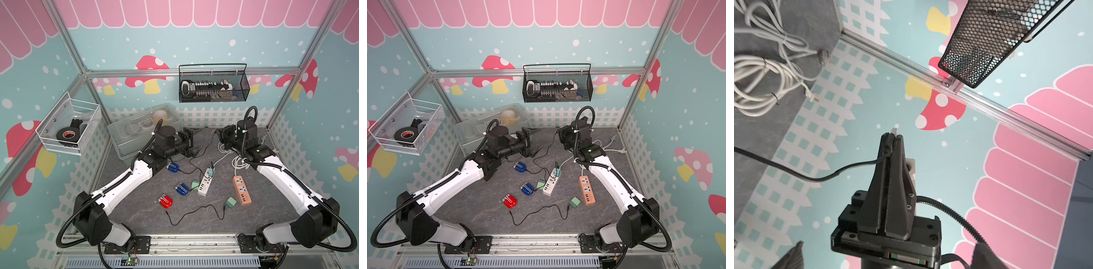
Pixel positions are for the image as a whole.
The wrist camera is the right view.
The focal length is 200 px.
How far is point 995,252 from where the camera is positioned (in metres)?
0.67

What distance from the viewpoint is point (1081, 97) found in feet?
1.98

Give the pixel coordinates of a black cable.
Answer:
[780,167]

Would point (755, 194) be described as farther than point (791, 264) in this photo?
Yes

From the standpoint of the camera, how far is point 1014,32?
28.0 centimetres

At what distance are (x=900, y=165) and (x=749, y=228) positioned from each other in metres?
0.67

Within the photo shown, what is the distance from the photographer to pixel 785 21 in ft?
1.31

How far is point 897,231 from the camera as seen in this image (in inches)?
6.51

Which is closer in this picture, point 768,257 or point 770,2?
point 770,2

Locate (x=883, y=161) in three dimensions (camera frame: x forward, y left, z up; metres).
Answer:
(0.178, 0.028, -0.023)

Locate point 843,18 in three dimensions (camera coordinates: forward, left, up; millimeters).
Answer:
(668, 238, 366)

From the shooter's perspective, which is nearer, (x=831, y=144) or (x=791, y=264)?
(x=791, y=264)

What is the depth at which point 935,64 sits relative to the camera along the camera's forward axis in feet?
2.32

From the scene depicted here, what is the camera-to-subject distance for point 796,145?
24.88 inches

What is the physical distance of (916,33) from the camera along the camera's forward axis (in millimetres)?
619

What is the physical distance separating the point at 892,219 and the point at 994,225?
24.67 inches

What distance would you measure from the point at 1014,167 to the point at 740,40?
2.663 ft
